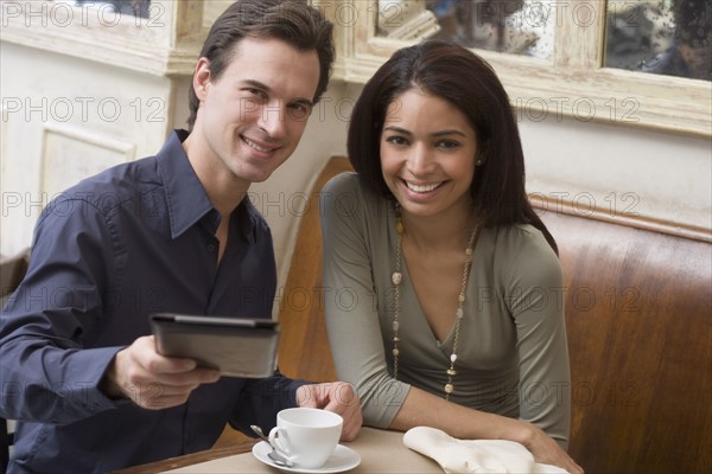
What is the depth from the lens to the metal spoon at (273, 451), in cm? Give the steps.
Edge pixels: (250, 425), (288, 466)
Actual size across the view ≈ 7.4 cm
Size in the image = √((288 − 250)² + (466 − 425)²) = 56 px
Focal length ≈ 2090 px
Depth = focal length × actual size / size in the image = 2090 × 7.4 / 56 = 276.2 cm
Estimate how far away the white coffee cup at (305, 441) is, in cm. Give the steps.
Edge pixels: (268, 437), (340, 437)
Actual size across the view ≈ 9.6 cm
Size in the image = 340 − 268 = 72 px
Depth = focal length × actual size / size in the image = 2090 × 9.6 / 72 = 278.7 cm
